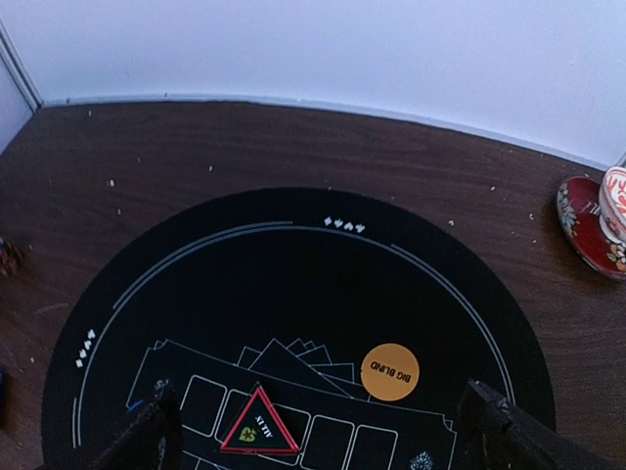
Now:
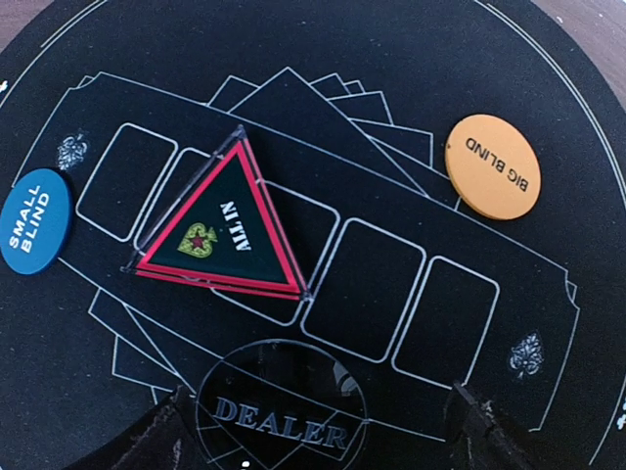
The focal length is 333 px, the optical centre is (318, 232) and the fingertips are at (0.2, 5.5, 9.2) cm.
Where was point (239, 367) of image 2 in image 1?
out of view
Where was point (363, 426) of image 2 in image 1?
out of view
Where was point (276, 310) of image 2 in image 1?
[287, 460]
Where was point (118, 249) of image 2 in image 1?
[207, 440]
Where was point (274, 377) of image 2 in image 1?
out of view
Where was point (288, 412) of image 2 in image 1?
out of view
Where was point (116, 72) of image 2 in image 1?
[177, 341]
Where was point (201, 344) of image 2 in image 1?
out of view
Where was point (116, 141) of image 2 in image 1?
[191, 385]
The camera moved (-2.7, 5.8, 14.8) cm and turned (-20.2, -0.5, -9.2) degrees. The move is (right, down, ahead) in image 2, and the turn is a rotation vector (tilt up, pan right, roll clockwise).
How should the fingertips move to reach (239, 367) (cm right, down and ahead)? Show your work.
In image 1: out of view, so can't triangulate
Depth ~ 10.8 cm
Right of the camera ~ -2.8 cm
Down from the camera ~ 4.7 cm
From the fingertips = (right, down, depth) - fingertips = (-2.8, 4.7, 10.8) - (0.2, 5.5, 9.2) = (-3.0, -0.8, 1.6) cm
If I closed now, would that point be between the fingertips? no
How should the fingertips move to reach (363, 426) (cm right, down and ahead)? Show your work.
In image 1: out of view, so can't triangulate
Depth ~ 10.6 cm
Right of the camera ~ 1.6 cm
Down from the camera ~ 7.0 cm
From the fingertips = (right, down, depth) - fingertips = (1.6, 7.0, 10.6) - (0.2, 5.5, 9.2) = (1.4, 1.5, 1.4) cm
If I closed now, would that point be between the fingertips? no
